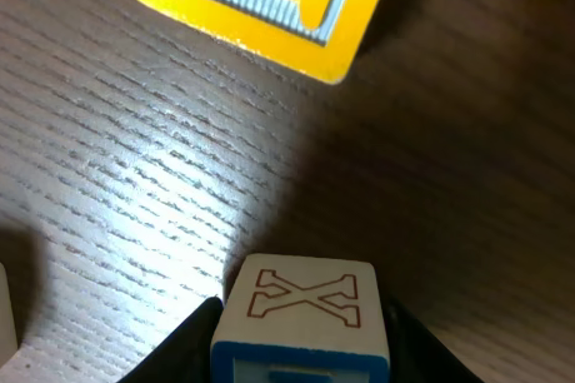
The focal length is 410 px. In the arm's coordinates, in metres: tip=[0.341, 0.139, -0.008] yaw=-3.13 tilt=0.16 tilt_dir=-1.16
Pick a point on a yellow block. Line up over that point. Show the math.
Yellow block: at (288, 8)
Going straight down, the gripper lands at: (294, 318)
Error right in the picture ~ 0.002 m
Error up in the picture ~ 0.066 m
Picture right, in the arm's axes = (cos(yaw), sin(yaw)) = (cos(-3.13), sin(-3.13)) = (-1.000, -0.012)
Picture up, in the arm's axes = (-sin(yaw), cos(yaw)) = (0.012, -1.000)
Move = error right * picture right + error up * picture up = 0.002 * (-1.000, -0.012) + 0.066 * (0.012, -1.000) = (-0.001, -0.066) m
Goal = tip + move = (0.341, 0.139) + (-0.001, -0.066) = (0.340, 0.073) m
Distance to move = sqrt((-0.001)**2 + (-0.066)**2) = 0.066 m
Lined up already (within 0.02 m)? 0.066 >= 0.02, so no
